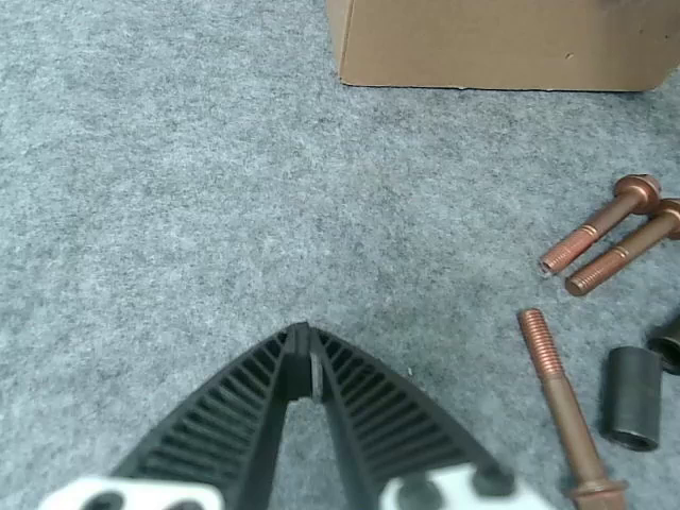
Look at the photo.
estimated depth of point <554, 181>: 9.4 in
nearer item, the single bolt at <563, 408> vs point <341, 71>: the single bolt at <563, 408>
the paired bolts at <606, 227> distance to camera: 8.5 in
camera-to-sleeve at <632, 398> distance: 6.8 in
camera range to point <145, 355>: 6.8 in
